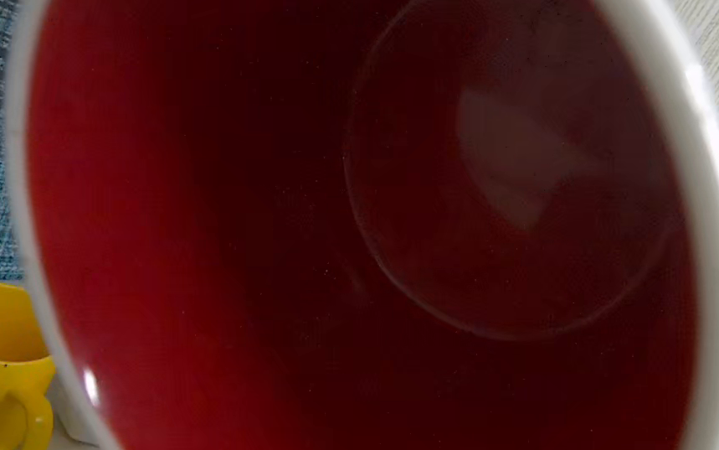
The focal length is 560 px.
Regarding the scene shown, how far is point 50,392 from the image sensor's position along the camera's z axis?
0.505 meters

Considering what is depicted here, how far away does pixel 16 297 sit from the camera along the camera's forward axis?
441 millimetres

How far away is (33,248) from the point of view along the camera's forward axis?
64mm

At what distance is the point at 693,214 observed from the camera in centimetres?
3.7

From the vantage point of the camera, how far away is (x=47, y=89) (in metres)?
0.063

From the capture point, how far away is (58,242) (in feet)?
0.218

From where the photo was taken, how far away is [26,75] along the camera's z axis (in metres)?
0.061
